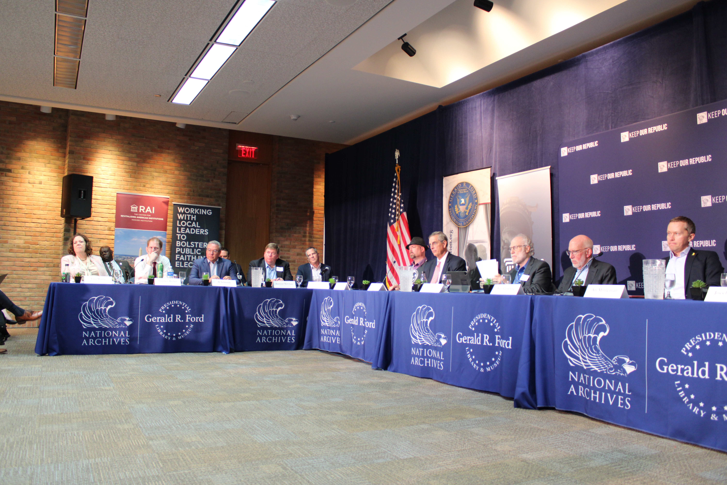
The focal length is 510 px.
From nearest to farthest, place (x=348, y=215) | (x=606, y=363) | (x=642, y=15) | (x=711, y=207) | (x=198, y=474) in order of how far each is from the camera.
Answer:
(x=198, y=474), (x=606, y=363), (x=711, y=207), (x=642, y=15), (x=348, y=215)

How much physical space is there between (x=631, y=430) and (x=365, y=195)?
256 inches

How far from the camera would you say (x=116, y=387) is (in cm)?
341

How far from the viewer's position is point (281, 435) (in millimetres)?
2393

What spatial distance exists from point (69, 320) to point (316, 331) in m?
2.40

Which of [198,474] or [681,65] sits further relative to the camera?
[681,65]

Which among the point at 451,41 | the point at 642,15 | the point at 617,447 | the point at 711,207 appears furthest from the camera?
the point at 451,41

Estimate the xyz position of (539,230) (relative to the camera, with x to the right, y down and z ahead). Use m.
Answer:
(1.91, -0.13, 5.53)

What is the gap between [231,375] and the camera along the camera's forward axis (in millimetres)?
3980

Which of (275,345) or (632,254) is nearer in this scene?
(632,254)

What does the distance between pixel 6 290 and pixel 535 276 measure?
778 cm

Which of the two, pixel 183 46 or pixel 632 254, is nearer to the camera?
pixel 632 254

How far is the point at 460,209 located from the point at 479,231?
463 millimetres

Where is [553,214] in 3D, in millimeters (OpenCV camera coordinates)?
(2029, -299, 5465)

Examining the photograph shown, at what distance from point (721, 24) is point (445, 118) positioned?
3406mm

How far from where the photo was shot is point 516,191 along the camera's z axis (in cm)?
585

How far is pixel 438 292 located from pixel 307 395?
1301 mm

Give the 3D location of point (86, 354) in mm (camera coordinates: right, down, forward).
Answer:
(-2592, 1050, 4777)

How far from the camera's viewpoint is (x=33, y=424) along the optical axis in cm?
246

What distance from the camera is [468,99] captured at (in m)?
6.67

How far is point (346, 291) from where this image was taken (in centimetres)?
512

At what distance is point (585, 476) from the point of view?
1954 millimetres

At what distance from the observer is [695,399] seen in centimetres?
234
